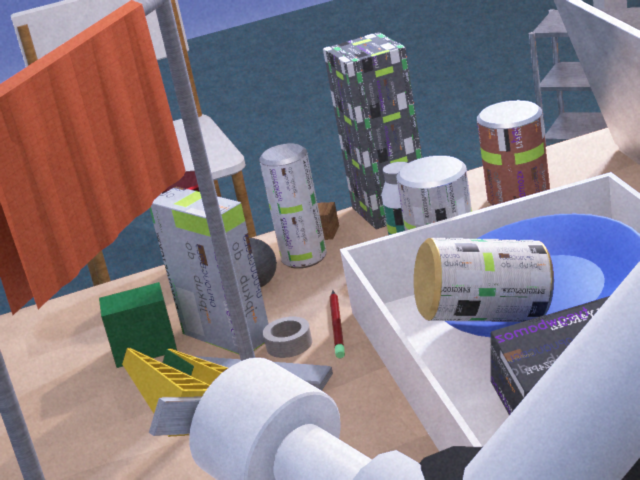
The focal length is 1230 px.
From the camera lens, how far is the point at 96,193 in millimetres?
927

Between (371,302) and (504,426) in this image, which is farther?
(371,302)

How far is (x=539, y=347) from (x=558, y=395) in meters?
0.366

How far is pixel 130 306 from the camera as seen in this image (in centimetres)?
124.1

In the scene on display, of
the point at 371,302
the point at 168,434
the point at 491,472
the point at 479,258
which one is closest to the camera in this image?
the point at 491,472

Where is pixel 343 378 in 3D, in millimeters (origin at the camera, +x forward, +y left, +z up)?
(1169, -22, -132)

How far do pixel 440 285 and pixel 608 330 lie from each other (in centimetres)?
40.5

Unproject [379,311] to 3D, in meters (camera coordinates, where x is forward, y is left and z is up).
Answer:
(1.130, -0.055, -0.066)

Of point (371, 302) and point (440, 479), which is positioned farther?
point (371, 302)

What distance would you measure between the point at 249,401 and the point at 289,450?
1.50 inches

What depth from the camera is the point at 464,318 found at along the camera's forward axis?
3.572 feet

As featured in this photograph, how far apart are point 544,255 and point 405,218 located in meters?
0.242

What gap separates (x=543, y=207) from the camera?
127.9 centimetres

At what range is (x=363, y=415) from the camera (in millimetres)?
1109

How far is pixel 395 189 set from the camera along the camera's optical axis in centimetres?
134.1

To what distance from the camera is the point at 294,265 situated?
1.380 m

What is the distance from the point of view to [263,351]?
1239 mm
